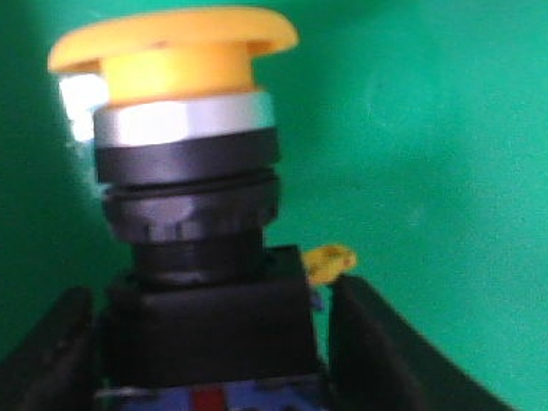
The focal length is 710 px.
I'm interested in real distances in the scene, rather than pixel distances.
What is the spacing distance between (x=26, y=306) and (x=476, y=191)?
0.103 metres

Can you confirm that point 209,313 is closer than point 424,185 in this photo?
Yes

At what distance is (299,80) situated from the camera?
15.6 cm

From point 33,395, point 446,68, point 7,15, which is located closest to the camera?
point 33,395

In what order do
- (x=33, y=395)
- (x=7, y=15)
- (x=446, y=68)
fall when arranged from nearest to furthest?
(x=33, y=395) < (x=7, y=15) < (x=446, y=68)

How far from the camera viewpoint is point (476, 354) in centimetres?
17.4

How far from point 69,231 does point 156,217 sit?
0.207ft

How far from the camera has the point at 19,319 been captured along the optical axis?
150 millimetres

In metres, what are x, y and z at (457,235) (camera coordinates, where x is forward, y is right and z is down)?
(0.168, 0.042, 0.007)

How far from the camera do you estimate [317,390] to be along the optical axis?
8.4 centimetres

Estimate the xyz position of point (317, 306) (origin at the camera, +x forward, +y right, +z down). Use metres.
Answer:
(0.106, 0.006, 0.015)

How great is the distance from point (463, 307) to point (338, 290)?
0.066 meters

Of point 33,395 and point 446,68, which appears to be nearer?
point 33,395

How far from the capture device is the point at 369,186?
16.3 cm

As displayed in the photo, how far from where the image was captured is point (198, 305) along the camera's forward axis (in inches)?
3.72

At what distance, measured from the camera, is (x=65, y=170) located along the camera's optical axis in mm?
147

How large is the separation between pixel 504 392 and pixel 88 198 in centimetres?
10.6

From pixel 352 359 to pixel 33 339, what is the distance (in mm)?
43

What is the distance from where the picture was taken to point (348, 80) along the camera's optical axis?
158 mm

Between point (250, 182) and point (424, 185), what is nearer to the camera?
point (250, 182)

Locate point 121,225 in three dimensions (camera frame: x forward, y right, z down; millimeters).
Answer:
(95, -20, 3)

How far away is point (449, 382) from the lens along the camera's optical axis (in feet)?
0.272
